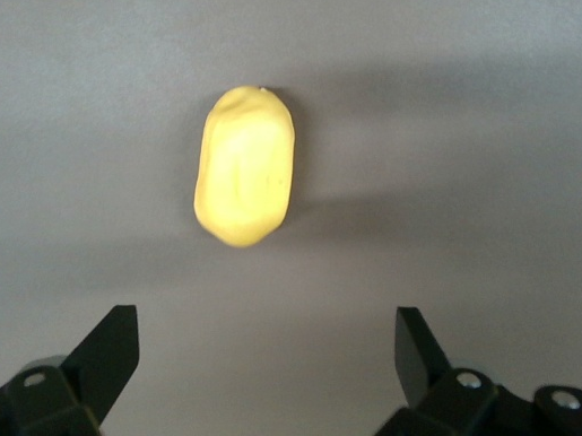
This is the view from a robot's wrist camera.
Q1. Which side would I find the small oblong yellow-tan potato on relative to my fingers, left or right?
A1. left

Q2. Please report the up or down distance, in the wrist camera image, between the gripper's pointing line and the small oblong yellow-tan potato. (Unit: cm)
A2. up: 7.0

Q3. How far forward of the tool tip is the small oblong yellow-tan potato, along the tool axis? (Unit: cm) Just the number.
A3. 7.5

